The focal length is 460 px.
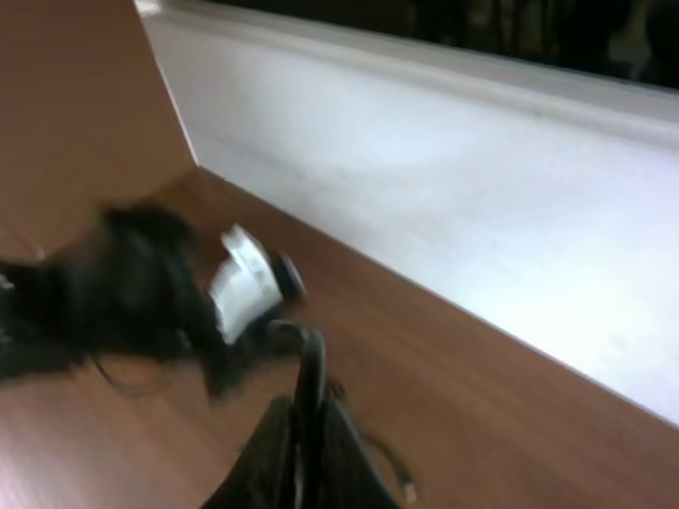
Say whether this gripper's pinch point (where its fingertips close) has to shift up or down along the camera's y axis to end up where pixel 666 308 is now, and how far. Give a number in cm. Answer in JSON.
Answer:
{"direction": "down", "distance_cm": 2.6}

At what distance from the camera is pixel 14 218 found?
2.858ft

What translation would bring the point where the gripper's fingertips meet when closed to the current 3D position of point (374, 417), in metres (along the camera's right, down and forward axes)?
(0.054, 0.196, 0.559)

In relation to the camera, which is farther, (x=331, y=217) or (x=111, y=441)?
(x=331, y=217)

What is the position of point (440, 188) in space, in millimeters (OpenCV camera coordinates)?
(141, -93, 656)

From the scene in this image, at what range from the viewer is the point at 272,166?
92.4 centimetres

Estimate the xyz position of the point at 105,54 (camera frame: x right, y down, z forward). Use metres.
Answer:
(-0.467, -0.399, 0.881)

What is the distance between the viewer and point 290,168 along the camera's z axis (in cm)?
88.6

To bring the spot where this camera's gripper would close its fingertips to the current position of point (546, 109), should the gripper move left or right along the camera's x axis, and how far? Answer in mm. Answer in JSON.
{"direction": "right", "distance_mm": 224}

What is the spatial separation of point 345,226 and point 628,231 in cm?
47.5

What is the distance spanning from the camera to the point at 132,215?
320 millimetres

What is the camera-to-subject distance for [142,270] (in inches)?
12.04

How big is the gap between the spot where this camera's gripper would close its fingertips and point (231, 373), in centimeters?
29.5

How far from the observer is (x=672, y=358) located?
1.844 ft

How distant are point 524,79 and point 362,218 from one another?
36.7cm

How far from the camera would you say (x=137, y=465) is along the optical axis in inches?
24.53

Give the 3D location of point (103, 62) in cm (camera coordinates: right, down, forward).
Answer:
(-47.3, -38.5, 88.8)

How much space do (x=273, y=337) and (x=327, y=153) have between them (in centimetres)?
46.3

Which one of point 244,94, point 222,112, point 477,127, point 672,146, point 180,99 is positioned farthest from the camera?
point 180,99

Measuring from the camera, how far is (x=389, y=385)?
68.8 cm

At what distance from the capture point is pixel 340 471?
64mm

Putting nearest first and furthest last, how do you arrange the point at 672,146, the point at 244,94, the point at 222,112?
the point at 672,146, the point at 244,94, the point at 222,112

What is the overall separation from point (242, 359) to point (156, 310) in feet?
0.265

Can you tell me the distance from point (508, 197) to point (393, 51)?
24.1cm

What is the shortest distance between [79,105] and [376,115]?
24.56 inches

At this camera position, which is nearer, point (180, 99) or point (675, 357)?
point (675, 357)
